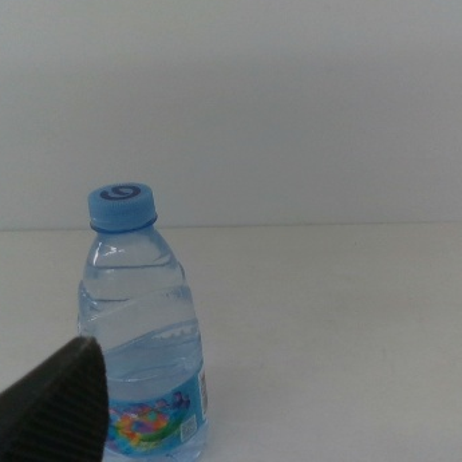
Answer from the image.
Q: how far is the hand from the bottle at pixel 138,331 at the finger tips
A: My estimate: 202 mm.
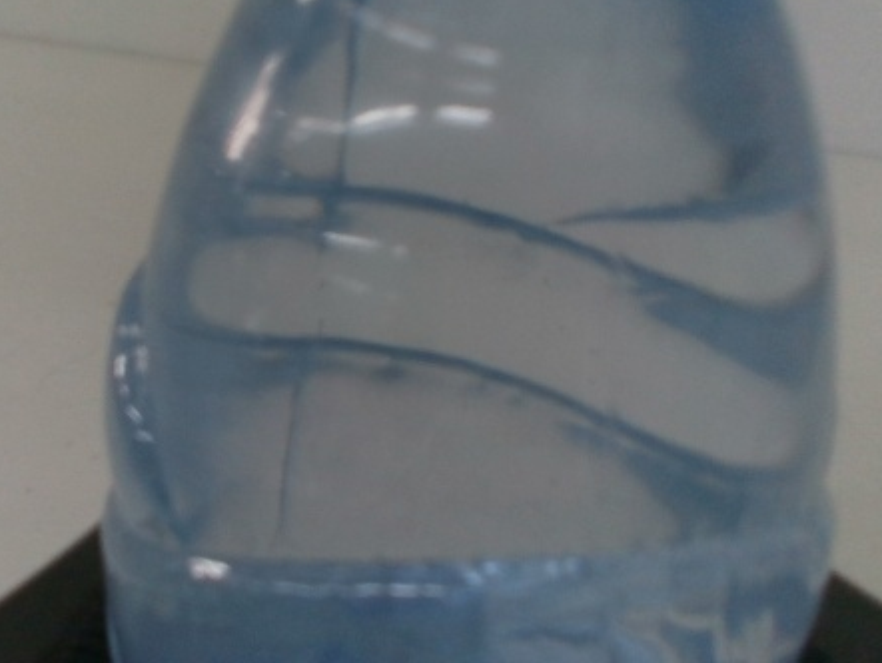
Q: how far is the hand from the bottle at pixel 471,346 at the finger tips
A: My estimate: 139 mm.
